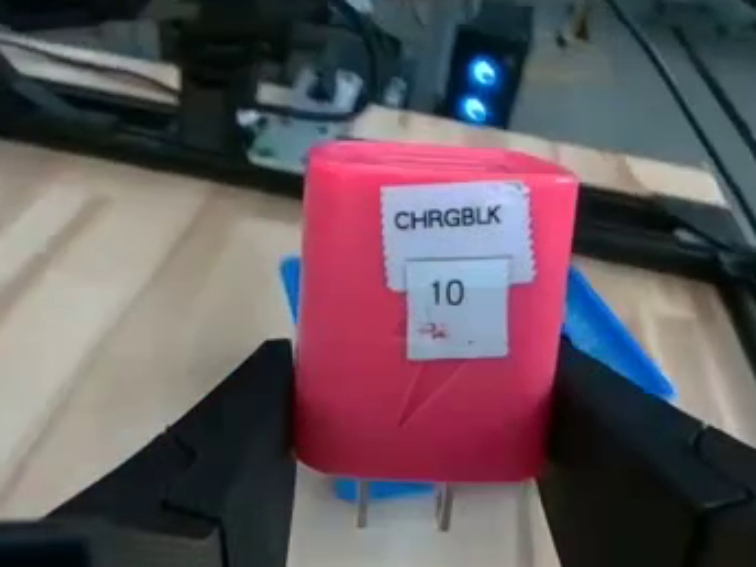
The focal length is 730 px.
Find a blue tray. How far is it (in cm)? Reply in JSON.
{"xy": [594, 328], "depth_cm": 35.5}
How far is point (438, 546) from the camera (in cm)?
29.9
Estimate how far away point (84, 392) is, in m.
0.341
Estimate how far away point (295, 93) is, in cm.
51.0
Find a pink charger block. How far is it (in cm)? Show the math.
Location: (398, 418)
Edge pixels: (301, 306), (562, 319)
Span in the image = sqrt((562 - 301)^2 + (319 - 306)^2) = 261 px
Real span ≈ 3.3 cm
Distance = focal length * real span / span in the image = 730 * 3.3 / 261 = 9.2 cm
